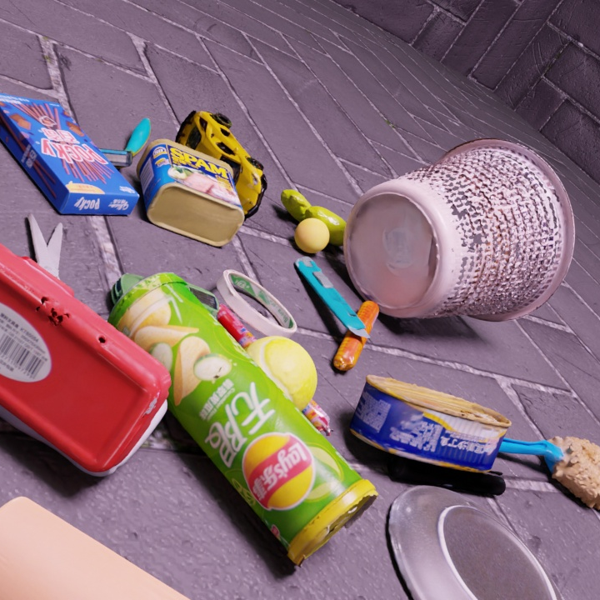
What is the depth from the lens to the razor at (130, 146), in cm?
83.1
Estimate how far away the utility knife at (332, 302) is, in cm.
80.1
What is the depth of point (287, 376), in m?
0.56
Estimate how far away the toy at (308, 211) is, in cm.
93.0
